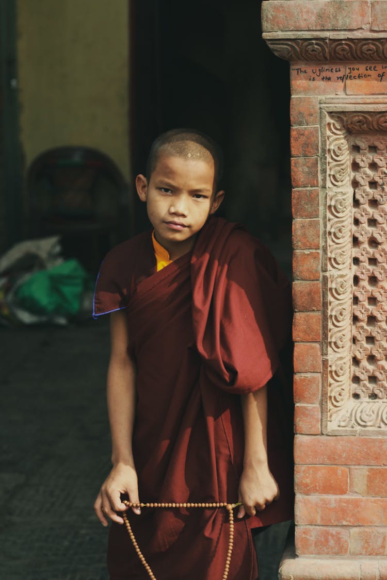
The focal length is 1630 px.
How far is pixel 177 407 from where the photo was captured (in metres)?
4.31

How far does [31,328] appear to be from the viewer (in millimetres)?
14133

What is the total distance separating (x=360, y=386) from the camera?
4.36m

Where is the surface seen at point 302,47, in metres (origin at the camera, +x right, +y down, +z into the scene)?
(0.26, -0.59, 3.93)

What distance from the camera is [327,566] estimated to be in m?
4.32

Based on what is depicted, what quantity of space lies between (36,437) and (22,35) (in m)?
7.41

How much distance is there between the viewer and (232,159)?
2031 cm

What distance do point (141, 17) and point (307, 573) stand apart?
11868 millimetres

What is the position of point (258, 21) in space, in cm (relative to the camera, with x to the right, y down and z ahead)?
(78, -324, 1964)

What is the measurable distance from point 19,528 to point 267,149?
13464 millimetres

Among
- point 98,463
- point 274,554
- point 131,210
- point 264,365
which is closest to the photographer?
point 264,365

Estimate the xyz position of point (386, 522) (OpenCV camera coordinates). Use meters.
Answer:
(0.51, 0.62, 4.33)

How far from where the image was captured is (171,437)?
4359 millimetres

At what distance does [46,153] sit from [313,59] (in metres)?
12.0

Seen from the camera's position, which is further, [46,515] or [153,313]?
[46,515]

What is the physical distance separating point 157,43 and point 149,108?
64 centimetres

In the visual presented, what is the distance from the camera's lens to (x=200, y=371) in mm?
4270

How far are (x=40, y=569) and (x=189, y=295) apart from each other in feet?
7.91

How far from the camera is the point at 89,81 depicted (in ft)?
51.9

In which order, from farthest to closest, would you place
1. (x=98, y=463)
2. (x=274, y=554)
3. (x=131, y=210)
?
(x=131, y=210) > (x=98, y=463) > (x=274, y=554)

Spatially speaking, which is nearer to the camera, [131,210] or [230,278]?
[230,278]

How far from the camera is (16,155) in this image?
52.6 ft
